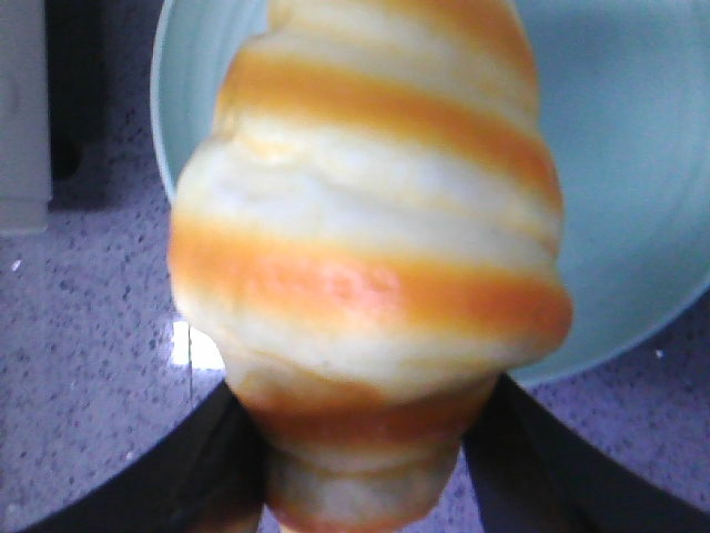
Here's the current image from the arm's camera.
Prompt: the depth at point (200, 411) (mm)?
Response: 92 mm

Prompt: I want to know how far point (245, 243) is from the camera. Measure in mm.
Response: 74 mm

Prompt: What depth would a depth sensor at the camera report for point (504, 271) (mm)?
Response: 75 mm

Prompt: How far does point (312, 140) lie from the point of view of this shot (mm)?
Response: 76 mm

